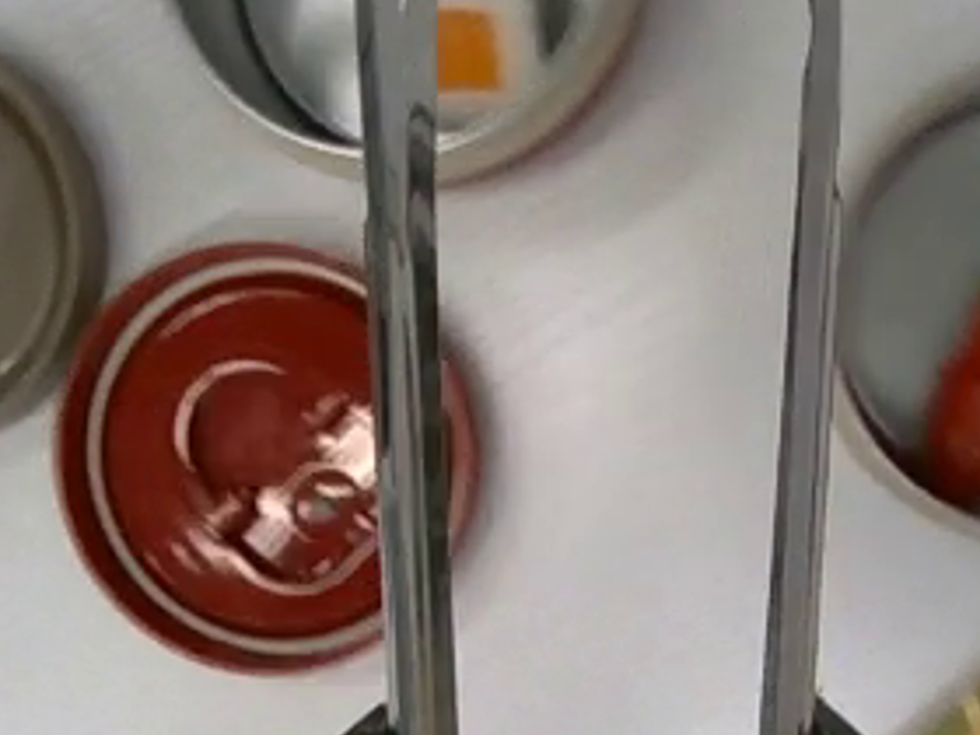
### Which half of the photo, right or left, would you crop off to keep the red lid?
Right

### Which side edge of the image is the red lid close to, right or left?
Left

